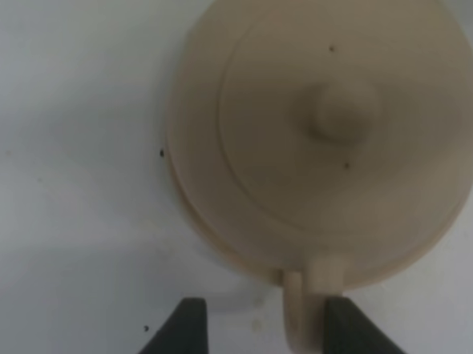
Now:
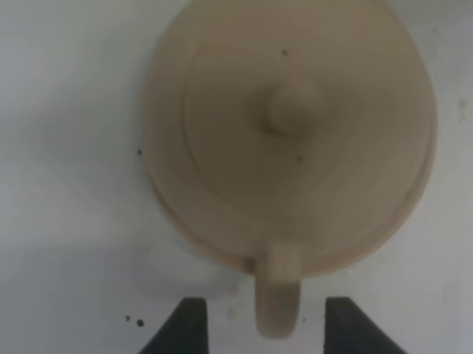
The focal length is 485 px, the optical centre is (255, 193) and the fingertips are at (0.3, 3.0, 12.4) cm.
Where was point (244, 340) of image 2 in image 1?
out of view
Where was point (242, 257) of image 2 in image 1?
[272, 268]
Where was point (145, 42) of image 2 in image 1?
[167, 39]
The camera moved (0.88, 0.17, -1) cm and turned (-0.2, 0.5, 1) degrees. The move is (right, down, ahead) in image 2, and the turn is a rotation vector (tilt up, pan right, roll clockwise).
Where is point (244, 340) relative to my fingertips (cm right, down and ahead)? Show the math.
In image 1: out of view, so can't triangulate
Depth ≈ 19.5 cm
Right of the camera = (x − centre x) × depth ÷ focal length = (244 − 255) × 19.5 ÷ 485 = -0.4 cm
Down from the camera = (y − centre y) × depth ÷ focal length = (340 − 193) × 19.5 ÷ 485 = 5.9 cm
From the fingertips = (right, down, depth) − fingertips = (-0.4, 5.9, 19.5) − (0.3, 3.0, 12.4) = (-0.7, 2.9, 7.1) cm
Is that point where the fingertips would close? no
